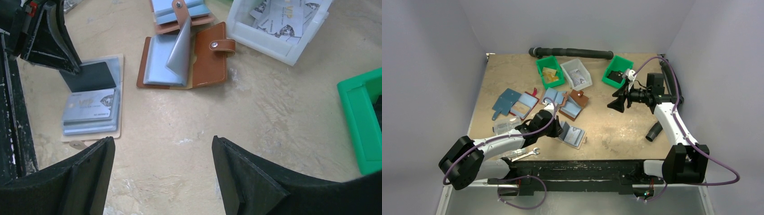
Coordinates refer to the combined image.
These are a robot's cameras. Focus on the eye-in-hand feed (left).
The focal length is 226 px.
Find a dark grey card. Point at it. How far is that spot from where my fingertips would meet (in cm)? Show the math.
Where the fingertips would meet: pixel (162, 148), depth ≈ 14.6 cm
Dark grey card: pixel (93, 75), depth ≈ 38.1 cm
Forward = object depth - fingertip depth = 38.1 - 14.6 = 23.5 cm
Right of the fingertips ≈ -12.0 cm
Down from the fingertips ≈ -6.6 cm
Distance = sqrt(forward^2 + right^2 + down^2) = sqrt(23.5^2 + (-12.0)^2 + (-6.6)^2) = 27.2 cm
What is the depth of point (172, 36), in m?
0.399
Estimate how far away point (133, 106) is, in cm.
38.1
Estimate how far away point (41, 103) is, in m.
0.421
